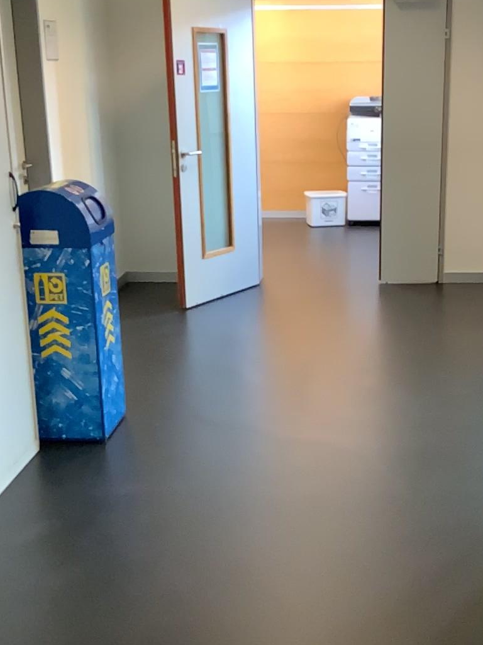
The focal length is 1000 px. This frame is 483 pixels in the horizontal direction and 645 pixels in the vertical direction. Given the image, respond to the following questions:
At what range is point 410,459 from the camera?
4.03 m

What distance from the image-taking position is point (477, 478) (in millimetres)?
3811

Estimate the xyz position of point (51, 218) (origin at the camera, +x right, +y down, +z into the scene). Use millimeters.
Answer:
(-764, -419, 4161)

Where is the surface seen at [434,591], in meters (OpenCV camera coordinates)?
(0.59, 0.82, 2.99)

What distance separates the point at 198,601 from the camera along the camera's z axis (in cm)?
301

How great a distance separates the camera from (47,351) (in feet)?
14.0

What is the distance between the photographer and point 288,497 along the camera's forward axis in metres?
3.72

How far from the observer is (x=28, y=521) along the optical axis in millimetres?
3627

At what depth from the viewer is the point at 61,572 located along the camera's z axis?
324 cm

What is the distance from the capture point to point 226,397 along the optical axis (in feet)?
16.1

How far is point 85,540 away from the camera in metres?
3.46
